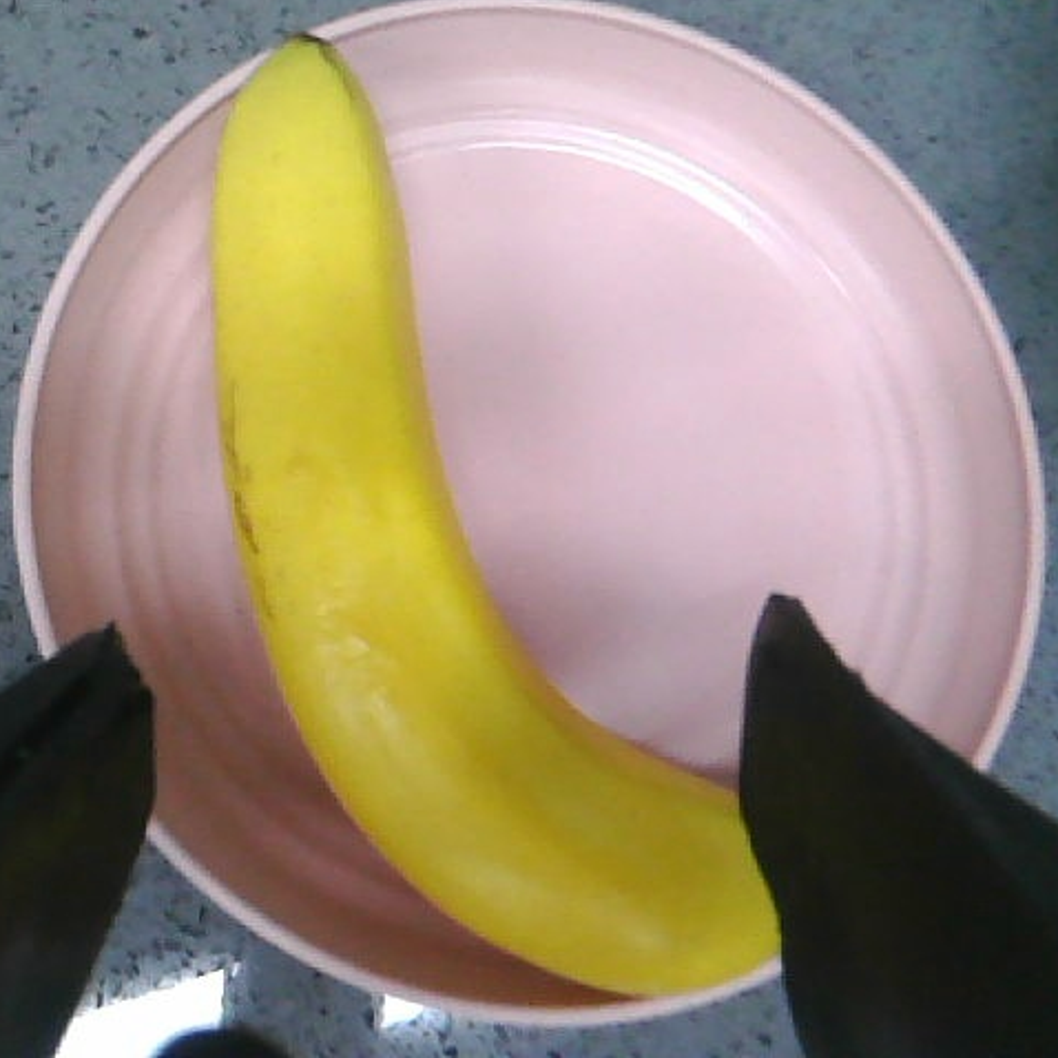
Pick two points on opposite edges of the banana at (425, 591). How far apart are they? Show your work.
Real size ≈ 15.9 cm
Edge pixels: (217, 192), (635, 992)
Size in pixels = √((635 − 217)² + (992 − 192)²) = 903 px
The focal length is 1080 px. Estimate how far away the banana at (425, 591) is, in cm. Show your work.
Depth = focal length × real size ÷ size in pixels = 1080 × 15.9 ÷ 903 = 19.0 cm
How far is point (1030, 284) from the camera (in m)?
0.26
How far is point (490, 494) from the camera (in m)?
0.23
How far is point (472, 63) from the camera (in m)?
0.23
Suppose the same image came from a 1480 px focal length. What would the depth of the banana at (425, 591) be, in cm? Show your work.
Depth = focal length × real size ÷ size in pixels = 1480 × 15.9 ÷ 903 = 26.1 cm
